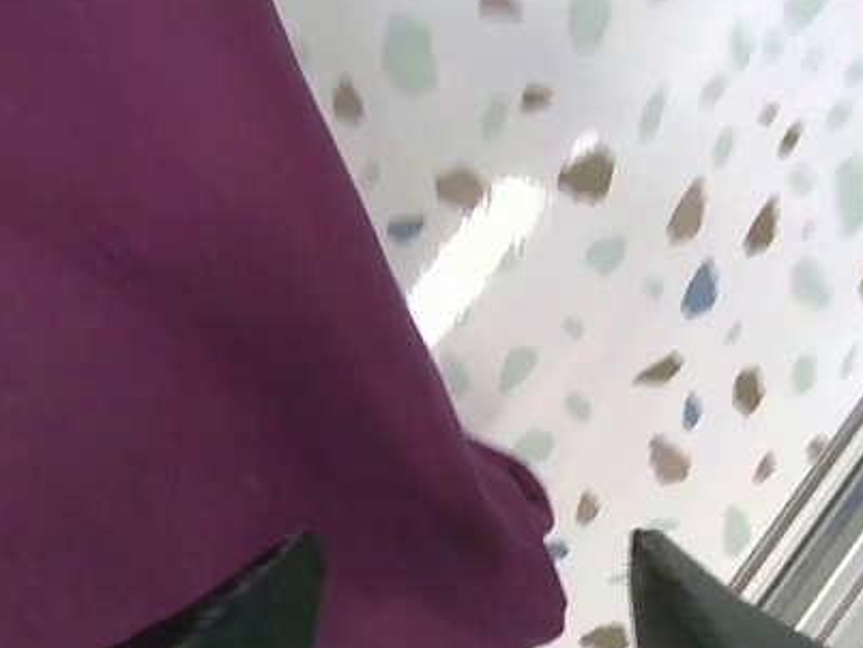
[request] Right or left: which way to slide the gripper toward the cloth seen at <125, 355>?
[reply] Left
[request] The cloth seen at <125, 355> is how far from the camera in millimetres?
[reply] About 204 millimeters
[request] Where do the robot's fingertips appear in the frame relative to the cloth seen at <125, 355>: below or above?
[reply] Below
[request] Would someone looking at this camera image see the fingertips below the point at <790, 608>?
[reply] No
